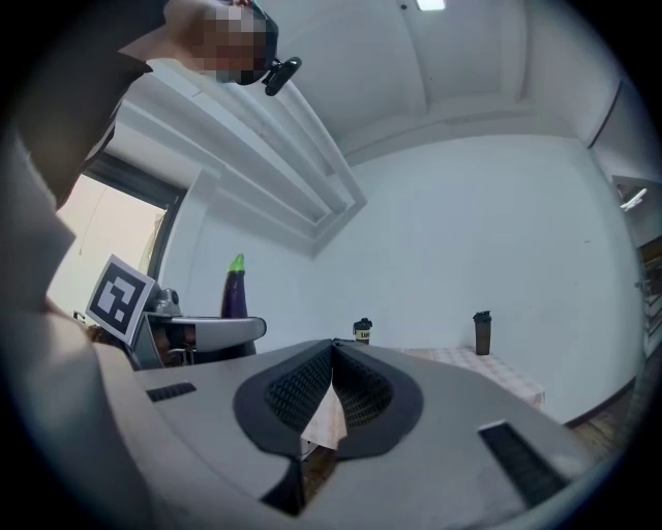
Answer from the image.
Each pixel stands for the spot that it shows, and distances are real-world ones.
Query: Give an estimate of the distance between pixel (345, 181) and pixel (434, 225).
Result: Approximately 23.6 inches
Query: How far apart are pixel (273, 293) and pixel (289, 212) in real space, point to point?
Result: Approximately 24.5 inches
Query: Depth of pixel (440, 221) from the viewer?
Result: Approximately 26.5 inches
